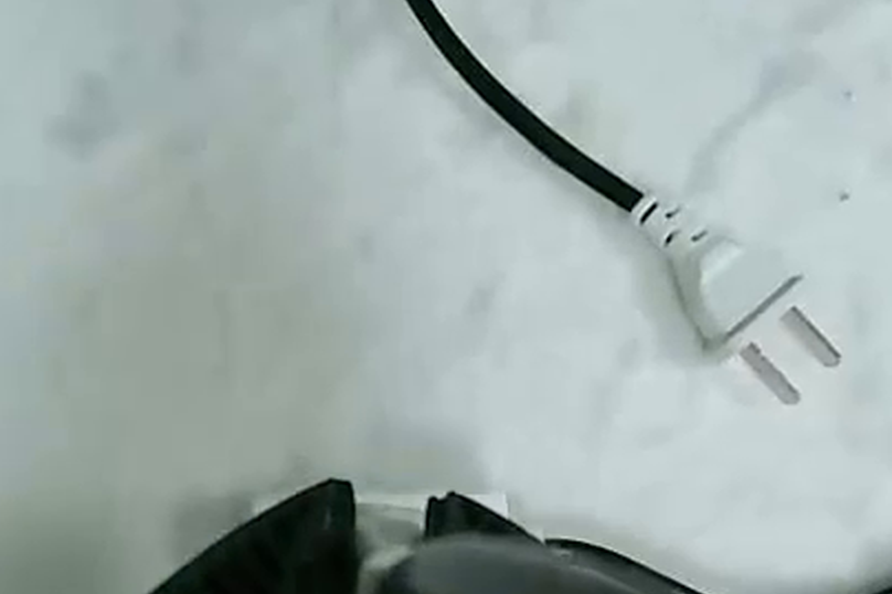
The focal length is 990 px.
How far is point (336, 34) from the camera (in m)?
0.222
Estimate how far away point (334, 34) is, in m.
0.222
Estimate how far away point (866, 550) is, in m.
0.205
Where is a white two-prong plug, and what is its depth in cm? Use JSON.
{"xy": [740, 294], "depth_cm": 20.6}
